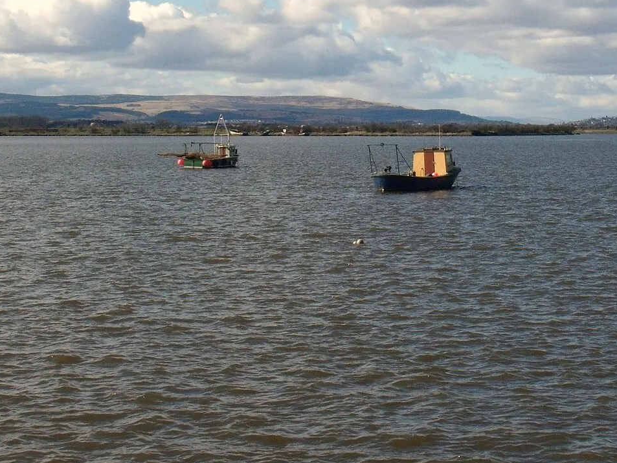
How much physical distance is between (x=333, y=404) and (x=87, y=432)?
4.55 metres

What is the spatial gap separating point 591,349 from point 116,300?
14.1m

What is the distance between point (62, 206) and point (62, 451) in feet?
158

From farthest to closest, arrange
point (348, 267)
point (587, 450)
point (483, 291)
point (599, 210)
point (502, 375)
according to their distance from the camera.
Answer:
point (599, 210) → point (348, 267) → point (483, 291) → point (502, 375) → point (587, 450)

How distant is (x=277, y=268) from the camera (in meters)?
36.0

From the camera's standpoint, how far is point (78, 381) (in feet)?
67.9

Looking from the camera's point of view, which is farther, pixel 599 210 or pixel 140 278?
pixel 599 210

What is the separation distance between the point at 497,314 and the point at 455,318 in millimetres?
1349

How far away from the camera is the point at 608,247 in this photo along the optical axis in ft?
133

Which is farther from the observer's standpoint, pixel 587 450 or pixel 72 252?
pixel 72 252

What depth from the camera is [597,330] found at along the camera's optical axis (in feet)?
81.1

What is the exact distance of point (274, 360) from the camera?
73.0 feet

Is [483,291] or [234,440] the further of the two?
[483,291]

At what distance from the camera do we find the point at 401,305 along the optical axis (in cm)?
2849

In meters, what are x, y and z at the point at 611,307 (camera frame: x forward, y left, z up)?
(27.60, -8.66, -2.19)

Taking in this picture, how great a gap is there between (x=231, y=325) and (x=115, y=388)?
20.5 ft

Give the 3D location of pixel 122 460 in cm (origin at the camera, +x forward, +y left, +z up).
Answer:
(1614, 300, -370)

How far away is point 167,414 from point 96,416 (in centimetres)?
128

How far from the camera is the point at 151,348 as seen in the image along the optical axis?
77.3 ft

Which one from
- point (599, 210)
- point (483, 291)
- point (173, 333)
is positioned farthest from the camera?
point (599, 210)

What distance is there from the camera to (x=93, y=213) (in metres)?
58.7

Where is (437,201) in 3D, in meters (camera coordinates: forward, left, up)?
(66.84, -8.88, 2.04)

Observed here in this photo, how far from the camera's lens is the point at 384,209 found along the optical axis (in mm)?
60851
